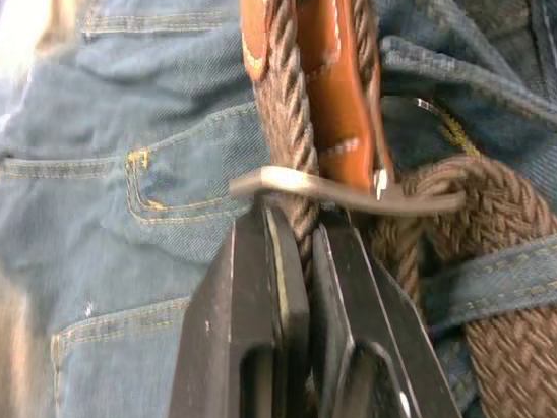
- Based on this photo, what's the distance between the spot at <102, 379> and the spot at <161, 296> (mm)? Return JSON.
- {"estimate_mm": 52}
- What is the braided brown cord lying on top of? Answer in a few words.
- Blue denim fabric
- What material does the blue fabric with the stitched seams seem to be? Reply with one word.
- Denim
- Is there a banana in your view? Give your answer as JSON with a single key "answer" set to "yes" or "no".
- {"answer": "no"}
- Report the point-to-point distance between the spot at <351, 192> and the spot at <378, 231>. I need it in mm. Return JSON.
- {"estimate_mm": 13}
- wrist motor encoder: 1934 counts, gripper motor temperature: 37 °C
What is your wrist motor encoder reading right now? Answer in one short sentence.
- My wrist motor encoder reads 1934 counts.
